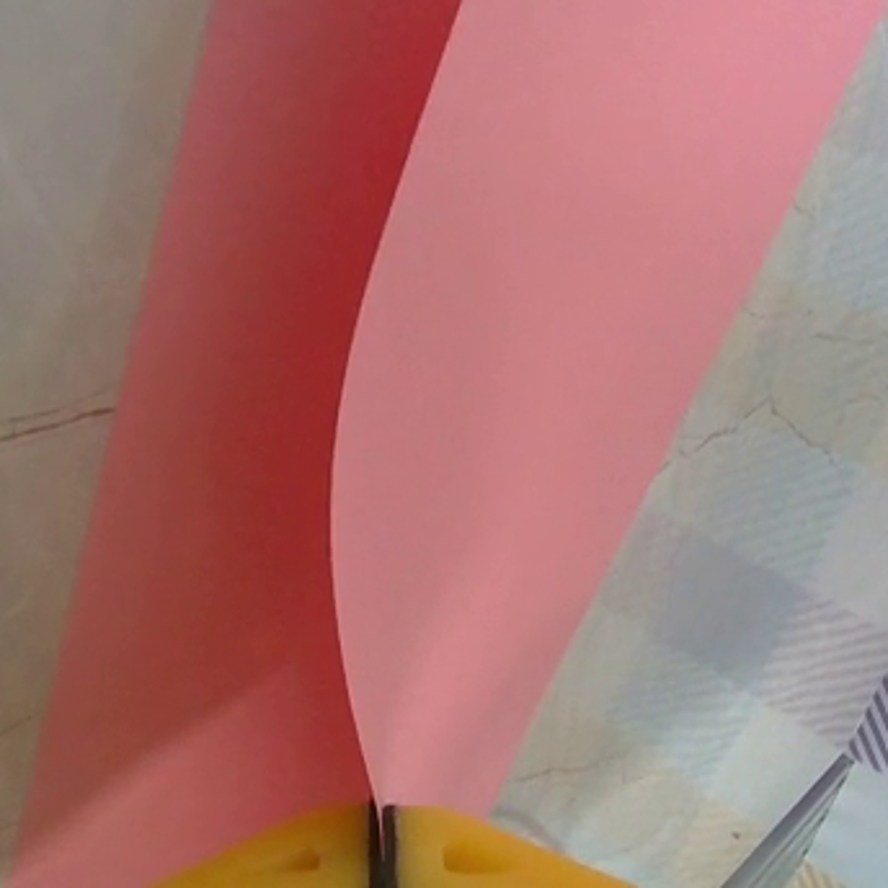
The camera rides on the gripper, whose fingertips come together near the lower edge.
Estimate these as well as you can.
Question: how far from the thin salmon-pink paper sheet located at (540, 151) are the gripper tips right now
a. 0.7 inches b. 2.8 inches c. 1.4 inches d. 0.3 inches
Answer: b. 2.8 inches

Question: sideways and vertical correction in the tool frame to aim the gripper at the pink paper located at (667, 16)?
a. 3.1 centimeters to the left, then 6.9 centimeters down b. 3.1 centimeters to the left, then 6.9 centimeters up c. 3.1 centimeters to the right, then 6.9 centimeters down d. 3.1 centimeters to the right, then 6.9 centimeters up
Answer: d. 3.1 centimeters to the right, then 6.9 centimeters up

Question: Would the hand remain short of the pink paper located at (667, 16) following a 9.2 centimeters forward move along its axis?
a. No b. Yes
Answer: a. No

